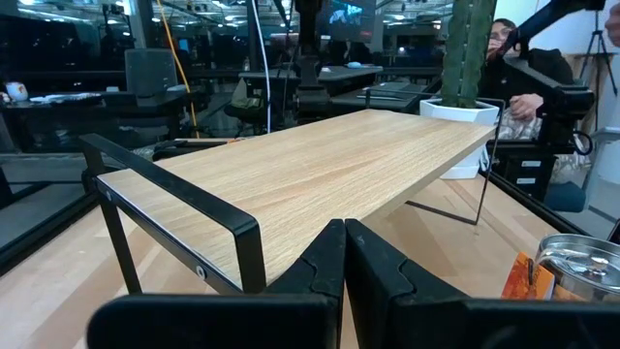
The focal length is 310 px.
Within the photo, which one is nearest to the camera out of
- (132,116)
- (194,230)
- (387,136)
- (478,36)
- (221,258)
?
(221,258)

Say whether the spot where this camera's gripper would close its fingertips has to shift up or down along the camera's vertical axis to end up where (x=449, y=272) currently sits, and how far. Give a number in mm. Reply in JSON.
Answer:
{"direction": "down", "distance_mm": 91}

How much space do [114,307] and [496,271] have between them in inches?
16.32

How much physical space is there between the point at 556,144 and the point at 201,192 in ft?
2.864

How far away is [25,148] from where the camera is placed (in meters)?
2.239

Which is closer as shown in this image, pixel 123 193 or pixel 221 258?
pixel 221 258

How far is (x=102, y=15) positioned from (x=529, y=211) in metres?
3.167

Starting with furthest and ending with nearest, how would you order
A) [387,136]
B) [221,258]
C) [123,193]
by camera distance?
[387,136] > [123,193] > [221,258]

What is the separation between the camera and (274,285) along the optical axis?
6.2cm

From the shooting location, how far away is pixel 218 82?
103.62 inches

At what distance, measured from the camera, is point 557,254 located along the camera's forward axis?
0.802 feet

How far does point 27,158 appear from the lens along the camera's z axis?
7.468 feet

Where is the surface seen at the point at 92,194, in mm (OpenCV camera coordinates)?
(-366, 28, 517)

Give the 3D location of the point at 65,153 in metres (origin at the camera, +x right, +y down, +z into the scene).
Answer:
(-1.848, -0.177, 2.318)

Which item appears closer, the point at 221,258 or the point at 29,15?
the point at 221,258

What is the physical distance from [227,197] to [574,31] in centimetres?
218.9

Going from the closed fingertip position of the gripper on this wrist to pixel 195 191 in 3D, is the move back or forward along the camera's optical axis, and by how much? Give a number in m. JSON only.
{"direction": "forward", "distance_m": 0.032}

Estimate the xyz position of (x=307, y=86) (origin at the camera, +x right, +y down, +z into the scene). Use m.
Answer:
(-0.012, -0.209, 0.725)

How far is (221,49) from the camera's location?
8.634 feet

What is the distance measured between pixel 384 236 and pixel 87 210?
0.457 metres

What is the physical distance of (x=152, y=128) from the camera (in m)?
1.817

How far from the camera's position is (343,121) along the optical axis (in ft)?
1.404

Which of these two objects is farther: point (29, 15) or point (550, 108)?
point (29, 15)

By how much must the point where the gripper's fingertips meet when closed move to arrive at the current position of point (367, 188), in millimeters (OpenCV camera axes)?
(28, -11, 108)

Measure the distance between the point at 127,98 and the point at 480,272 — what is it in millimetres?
1907

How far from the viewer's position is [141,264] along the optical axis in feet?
1.204

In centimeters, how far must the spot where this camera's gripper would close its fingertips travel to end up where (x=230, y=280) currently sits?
5.0
